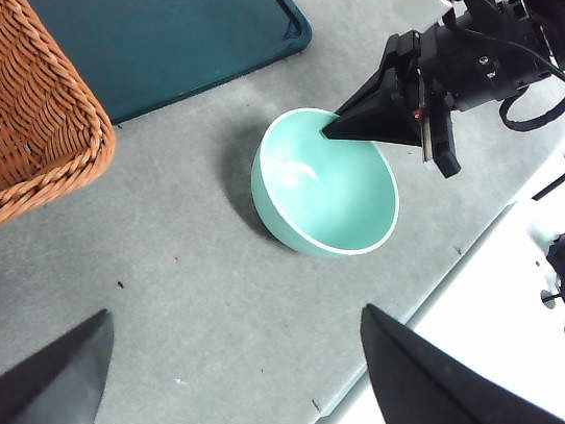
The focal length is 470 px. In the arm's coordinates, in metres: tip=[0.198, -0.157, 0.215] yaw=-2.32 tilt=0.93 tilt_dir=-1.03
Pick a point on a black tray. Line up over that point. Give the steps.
Black tray: pixel (139, 19)
Going straight down, the gripper lands at: (126, 413)
Error right in the picture ≈ -0.029 m, after correcting for the viewing angle (in raw pixels, the point is right of the landing spot)
Error up in the picture ≈ 0.306 m
Picture right, in the arm's axes = (cos(yaw), sin(yaw)) = (cos(-2.32), sin(-2.32)) = (-0.681, -0.732)
Picture up, in the arm's axes = (-sin(yaw), cos(yaw)) = (0.732, -0.681)
Move = error right × picture right + error up × picture up = -0.029 × (-0.681, -0.732) + 0.306 × (0.732, -0.681) = (0.244, -0.187) m
Target = tip + move = (0.198, -0.157) + (0.244, -0.187) = (0.442, -0.344) m
Length of the move = √(0.244² + (-0.187)²) = 0.307 m
Lined up before moving (within 0.02 m)? 0.307 ≥ 0.02, so no
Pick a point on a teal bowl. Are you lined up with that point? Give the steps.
Teal bowl: pixel (325, 184)
Going straight down, the gripper lands at: (126, 413)
Error right in the picture ≈ 0.147 m
Error up in the picture ≈ 0.186 m
Picture right, in the arm's axes = (cos(yaw), sin(yaw)) = (cos(-2.32), sin(-2.32)) = (-0.681, -0.732)
Picture up, in the arm's axes = (-sin(yaw), cos(yaw)) = (0.732, -0.681)
Move = error right × picture right + error up × picture up = 0.147 × (-0.681, -0.732) + 0.186 × (0.732, -0.681) = (0.036, -0.234) m
Target = tip + move = (0.198, -0.157) + (0.036, -0.234) = (0.234, -0.391) m
Length of the move = √(0.036² + (-0.234)²) = 0.237 m
Lined up (within 0.02 m)? 0.237 ≥ 0.02, so no
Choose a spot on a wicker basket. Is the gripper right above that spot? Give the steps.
Wicker basket: pixel (38, 114)
Going straight down, the gripper lands at: (126, 413)
Error right in the picture ≈ -0.082 m
Error up in the picture ≈ 0.168 m
Picture right, in the arm's axes = (cos(yaw), sin(yaw)) = (cos(-2.32), sin(-2.32)) = (-0.681, -0.732)
Picture up, in the arm's axes = (-sin(yaw), cos(yaw)) = (0.732, -0.681)
Move = error right × picture right + error up × picture up = -0.082 × (-0.681, -0.732) + 0.168 × (0.732, -0.681) = (0.179, -0.054) m
Target = tip + move = (0.198, -0.157) + (0.179, -0.054) = (0.377, -0.211) m
Length of the move = √(0.179² + (-0.054)²) = 0.187 m
Lined up (within 0.02 m)? 0.187 ≥ 0.02, so no
